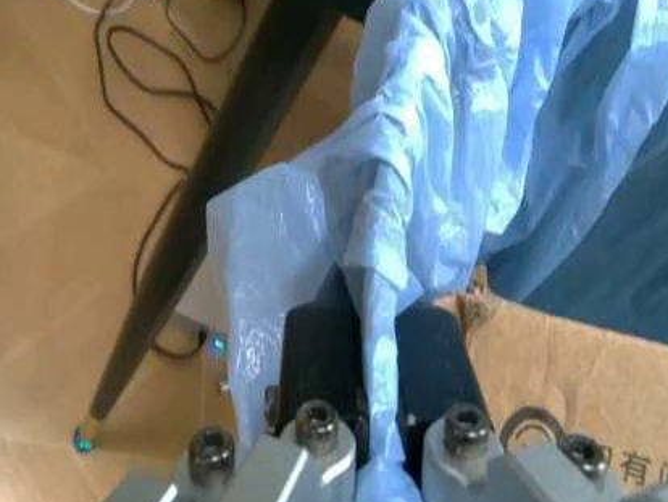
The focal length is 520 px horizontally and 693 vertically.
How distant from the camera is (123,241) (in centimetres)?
93.4

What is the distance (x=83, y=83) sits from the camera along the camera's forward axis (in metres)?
1.008

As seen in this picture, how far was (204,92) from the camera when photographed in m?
1.146

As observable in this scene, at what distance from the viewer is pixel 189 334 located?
0.932 metres

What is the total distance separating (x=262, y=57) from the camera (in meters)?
0.379

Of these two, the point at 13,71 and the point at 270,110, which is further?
the point at 13,71

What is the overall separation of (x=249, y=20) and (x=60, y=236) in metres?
0.635

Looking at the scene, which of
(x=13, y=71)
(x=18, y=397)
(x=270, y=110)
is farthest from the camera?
(x=13, y=71)

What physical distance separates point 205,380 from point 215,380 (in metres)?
0.017

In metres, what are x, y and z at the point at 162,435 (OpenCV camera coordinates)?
(-0.286, 0.231, 0.849)

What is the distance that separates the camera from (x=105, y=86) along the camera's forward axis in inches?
40.53

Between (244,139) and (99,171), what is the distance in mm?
654

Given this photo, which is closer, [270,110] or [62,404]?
[270,110]

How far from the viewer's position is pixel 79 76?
3.308 ft

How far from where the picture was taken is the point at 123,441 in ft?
2.676

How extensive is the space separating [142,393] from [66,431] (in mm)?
123

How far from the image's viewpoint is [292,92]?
0.396 metres

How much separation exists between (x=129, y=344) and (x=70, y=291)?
1.084ft

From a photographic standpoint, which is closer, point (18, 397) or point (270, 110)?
point (270, 110)

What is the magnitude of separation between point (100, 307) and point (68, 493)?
23.4 centimetres

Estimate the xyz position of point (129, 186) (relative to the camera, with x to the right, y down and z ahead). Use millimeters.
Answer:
(-385, -91, 980)

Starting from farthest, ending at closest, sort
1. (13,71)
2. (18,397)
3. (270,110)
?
(13,71), (18,397), (270,110)

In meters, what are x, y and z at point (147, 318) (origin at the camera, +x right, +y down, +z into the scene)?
(-0.204, 0.056, 0.565)
